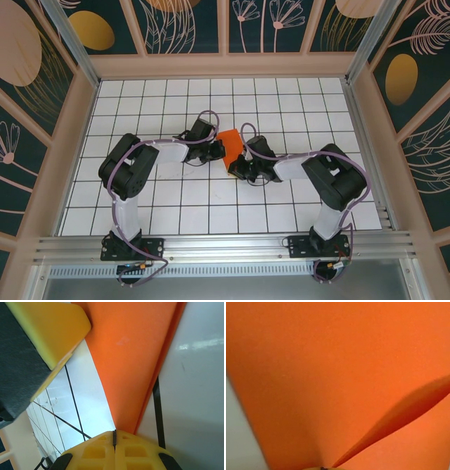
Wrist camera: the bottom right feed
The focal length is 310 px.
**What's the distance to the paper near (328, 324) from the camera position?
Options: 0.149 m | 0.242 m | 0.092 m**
0.092 m

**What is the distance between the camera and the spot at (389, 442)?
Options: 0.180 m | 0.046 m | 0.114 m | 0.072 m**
0.114 m

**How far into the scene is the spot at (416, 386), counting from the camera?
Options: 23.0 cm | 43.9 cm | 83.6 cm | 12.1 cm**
12.1 cm

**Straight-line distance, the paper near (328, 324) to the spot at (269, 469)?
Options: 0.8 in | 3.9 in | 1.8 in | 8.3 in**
1.8 in

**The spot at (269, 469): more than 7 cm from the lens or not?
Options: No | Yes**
Yes

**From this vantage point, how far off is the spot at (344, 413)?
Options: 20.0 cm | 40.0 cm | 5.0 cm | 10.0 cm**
10.0 cm

